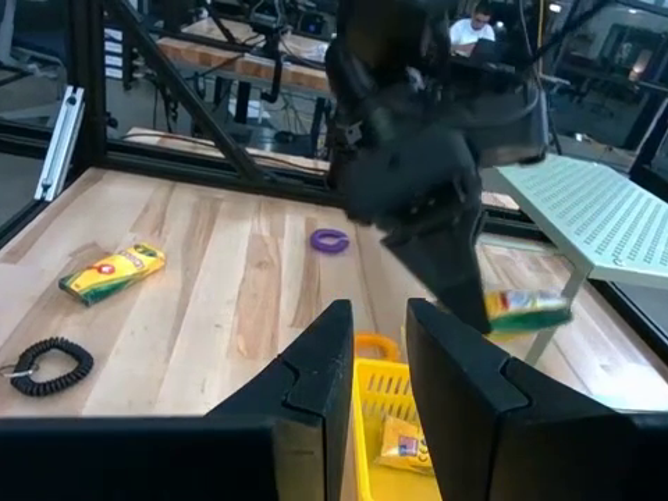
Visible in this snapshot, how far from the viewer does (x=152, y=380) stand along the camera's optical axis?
1.150ft

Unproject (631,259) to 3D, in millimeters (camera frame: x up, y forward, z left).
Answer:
(-7, 361, -243)

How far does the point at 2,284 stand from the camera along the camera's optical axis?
404mm

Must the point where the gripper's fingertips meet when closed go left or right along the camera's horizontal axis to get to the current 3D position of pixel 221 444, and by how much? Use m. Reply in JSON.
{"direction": "left", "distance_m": 0.022}

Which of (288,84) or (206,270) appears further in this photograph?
(288,84)

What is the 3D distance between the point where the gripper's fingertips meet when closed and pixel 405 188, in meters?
0.102

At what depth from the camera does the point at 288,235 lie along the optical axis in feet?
1.920

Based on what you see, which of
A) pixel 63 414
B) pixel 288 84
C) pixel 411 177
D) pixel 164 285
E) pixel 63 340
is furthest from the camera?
pixel 288 84

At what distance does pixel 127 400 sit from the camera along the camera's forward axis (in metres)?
0.332

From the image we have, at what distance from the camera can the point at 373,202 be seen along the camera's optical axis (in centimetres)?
20.1

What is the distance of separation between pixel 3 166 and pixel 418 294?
54.6cm

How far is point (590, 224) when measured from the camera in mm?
411

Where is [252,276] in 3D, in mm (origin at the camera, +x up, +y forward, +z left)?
(-28, 494, 87)

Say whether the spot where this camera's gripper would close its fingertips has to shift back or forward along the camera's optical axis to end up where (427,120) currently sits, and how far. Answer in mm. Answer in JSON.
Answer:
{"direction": "forward", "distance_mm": 150}

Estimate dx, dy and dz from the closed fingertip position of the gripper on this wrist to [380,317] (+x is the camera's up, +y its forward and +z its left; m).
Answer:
(-0.053, 0.371, -0.036)

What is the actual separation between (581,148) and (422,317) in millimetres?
4522

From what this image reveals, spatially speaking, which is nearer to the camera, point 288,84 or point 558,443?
point 558,443

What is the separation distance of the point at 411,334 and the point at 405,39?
184 millimetres

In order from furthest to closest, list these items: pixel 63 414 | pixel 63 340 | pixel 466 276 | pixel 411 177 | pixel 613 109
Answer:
pixel 613 109 → pixel 63 340 → pixel 63 414 → pixel 466 276 → pixel 411 177

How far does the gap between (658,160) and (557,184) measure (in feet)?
12.358

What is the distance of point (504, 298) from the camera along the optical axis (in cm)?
26.1

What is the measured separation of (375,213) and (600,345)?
0.451 metres

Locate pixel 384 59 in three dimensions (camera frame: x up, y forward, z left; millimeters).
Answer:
(106, 250, -28)

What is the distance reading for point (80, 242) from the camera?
48.0 cm

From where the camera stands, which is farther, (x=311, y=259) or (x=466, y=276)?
(x=311, y=259)

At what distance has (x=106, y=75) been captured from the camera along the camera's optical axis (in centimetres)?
61.2

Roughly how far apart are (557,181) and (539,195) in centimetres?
8.4
